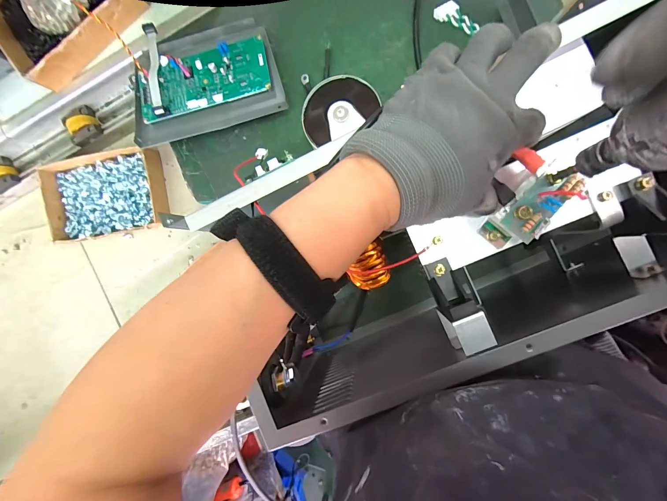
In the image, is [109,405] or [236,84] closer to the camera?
[109,405]

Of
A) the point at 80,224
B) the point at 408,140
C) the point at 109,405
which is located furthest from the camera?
the point at 80,224

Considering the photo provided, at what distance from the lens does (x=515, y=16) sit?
0.425 m

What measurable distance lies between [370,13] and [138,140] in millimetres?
392

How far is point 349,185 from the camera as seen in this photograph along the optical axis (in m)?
0.175

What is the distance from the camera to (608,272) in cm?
35.6

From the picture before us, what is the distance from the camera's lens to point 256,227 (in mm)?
166

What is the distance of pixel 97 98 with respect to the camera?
56.9cm

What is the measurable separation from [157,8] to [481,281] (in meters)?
0.662

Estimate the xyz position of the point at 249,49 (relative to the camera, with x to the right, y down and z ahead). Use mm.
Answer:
(-123, -293, 463)

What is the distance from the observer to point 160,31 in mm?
506

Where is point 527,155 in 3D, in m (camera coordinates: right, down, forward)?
(0.150, -0.073, 0.245)

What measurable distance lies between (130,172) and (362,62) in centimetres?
45.2

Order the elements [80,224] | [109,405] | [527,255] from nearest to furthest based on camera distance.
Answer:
[109,405], [527,255], [80,224]

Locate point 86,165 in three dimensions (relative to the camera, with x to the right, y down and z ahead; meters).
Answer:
(-0.469, -0.161, 0.600)

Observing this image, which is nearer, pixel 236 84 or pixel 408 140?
pixel 408 140

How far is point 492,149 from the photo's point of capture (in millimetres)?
189

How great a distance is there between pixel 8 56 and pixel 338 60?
0.500 m

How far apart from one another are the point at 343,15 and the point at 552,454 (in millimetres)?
551

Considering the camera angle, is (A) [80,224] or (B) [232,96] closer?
(B) [232,96]

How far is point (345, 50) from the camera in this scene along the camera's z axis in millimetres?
468

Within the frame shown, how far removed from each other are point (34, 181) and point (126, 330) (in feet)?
2.238

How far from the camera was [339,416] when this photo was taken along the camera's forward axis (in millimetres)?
253
